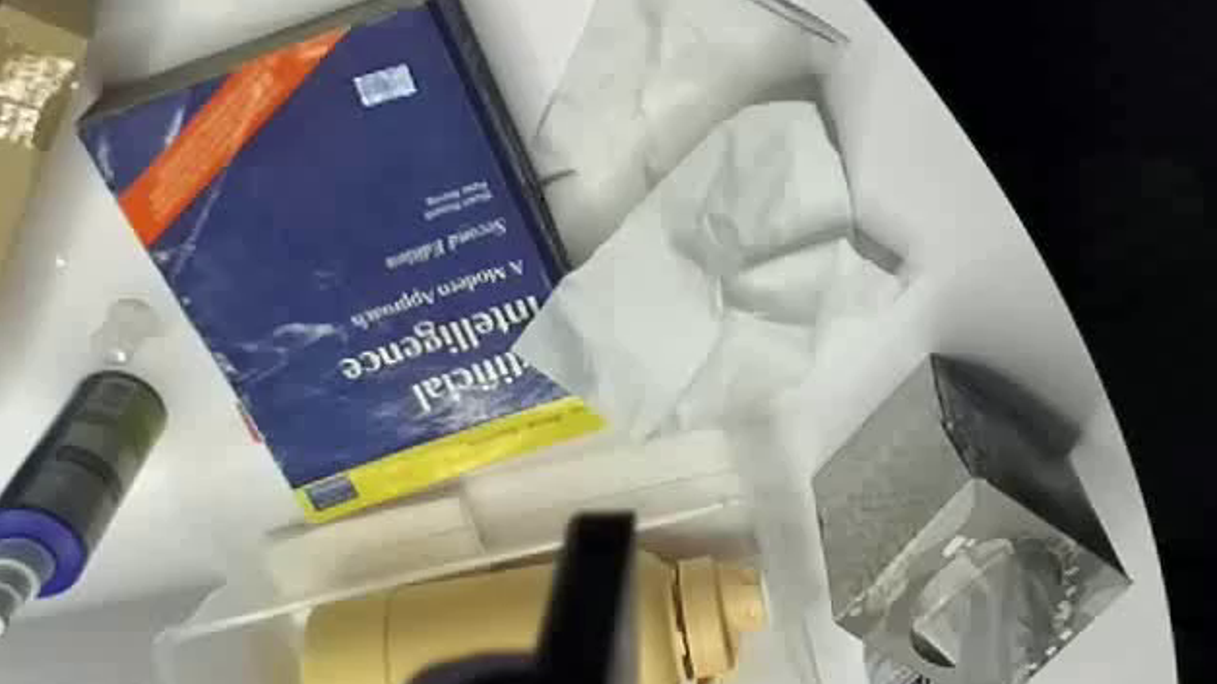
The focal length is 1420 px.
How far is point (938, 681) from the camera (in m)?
0.763
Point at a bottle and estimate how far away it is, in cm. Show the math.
Position in the image: (35, 537)
Opposite edges: (13, 477), (98, 538)
Size in pixels = √((98 - 13)² + (538 - 477)²) = 105 px
Actual size ≈ 4.9 cm
Depth = focal length · actual size / size in pixels = 1420 · 4.9 / 105 = 66.3 cm
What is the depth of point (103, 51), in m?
0.690
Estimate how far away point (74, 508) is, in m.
0.698
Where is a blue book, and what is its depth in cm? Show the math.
Position in the image: (312, 163)
Opposite edges: (266, 39), (425, 487)
Size in pixels = √((425 - 266)² + (487 - 39)²) = 475 px
Actual size ≈ 25.3 cm
Depth = focal length · actual size / size in pixels = 1420 · 25.3 / 475 = 75.6 cm
